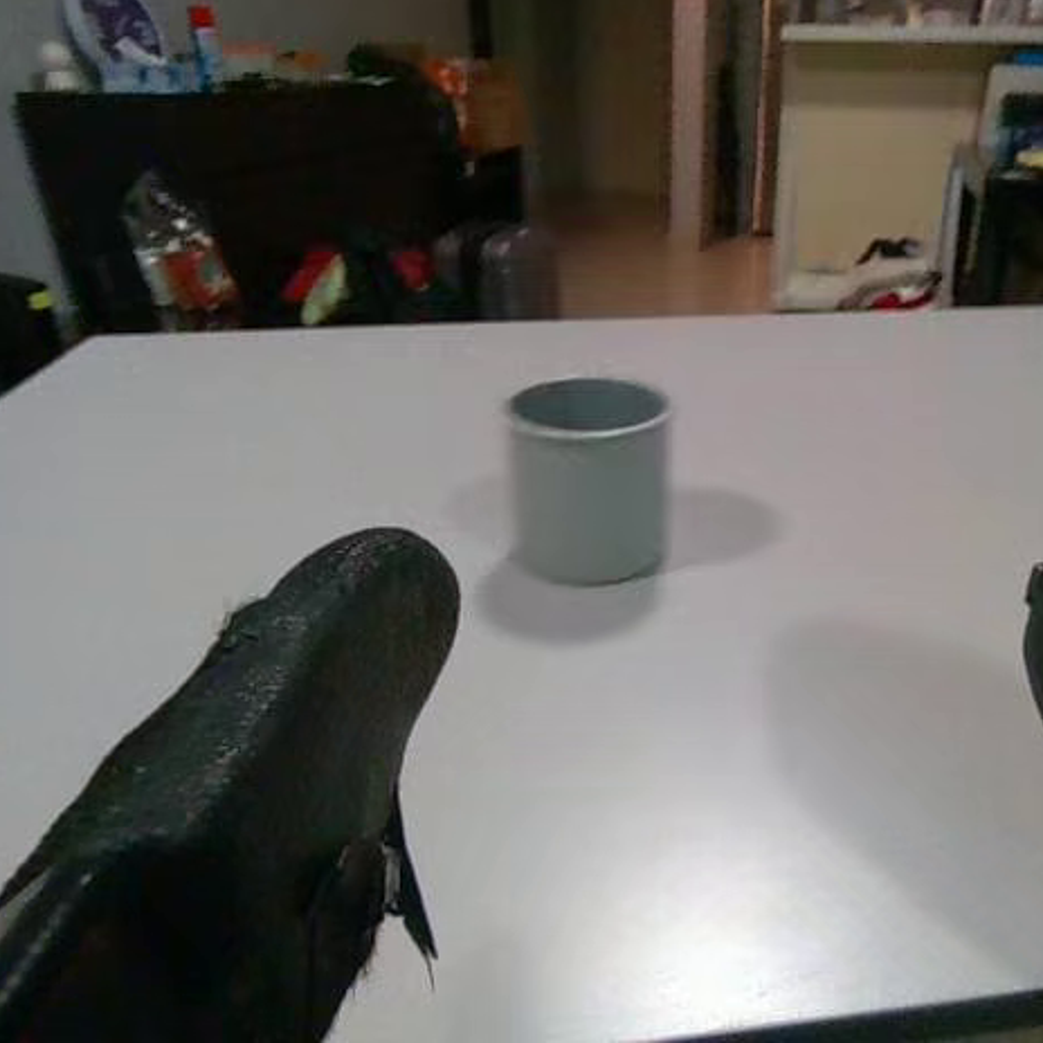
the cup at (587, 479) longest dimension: 100 mm
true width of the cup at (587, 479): 66 mm
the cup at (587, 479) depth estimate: 379 mm
